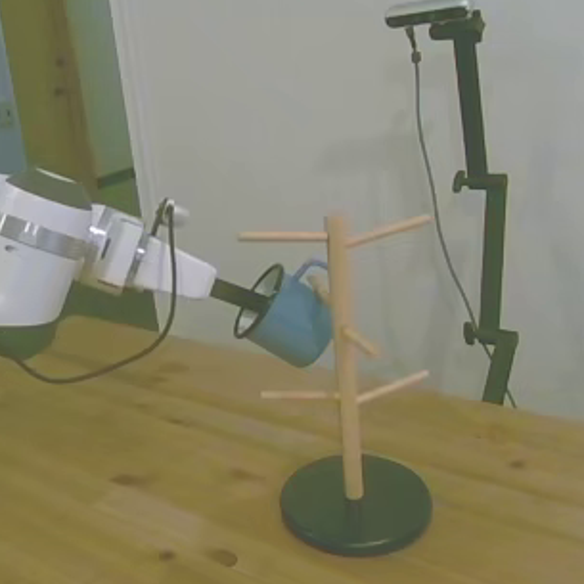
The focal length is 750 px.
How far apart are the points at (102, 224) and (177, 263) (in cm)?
10.2
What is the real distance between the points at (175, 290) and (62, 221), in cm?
12.7
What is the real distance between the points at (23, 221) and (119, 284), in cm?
11.6
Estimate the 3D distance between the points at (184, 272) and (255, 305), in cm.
12.8
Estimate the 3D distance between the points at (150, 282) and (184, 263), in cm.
3.8
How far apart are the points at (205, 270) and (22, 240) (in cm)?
17.6
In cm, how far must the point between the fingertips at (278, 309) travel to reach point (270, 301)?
1.7
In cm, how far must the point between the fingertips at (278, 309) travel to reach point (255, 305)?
3.1
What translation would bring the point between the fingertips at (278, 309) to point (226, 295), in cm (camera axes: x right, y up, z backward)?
-5.8, 1.7, 2.3
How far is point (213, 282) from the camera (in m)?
0.80
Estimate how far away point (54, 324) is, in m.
0.71
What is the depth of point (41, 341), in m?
0.69
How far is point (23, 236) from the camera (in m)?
0.67
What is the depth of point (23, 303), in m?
0.68
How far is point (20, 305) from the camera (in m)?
0.68
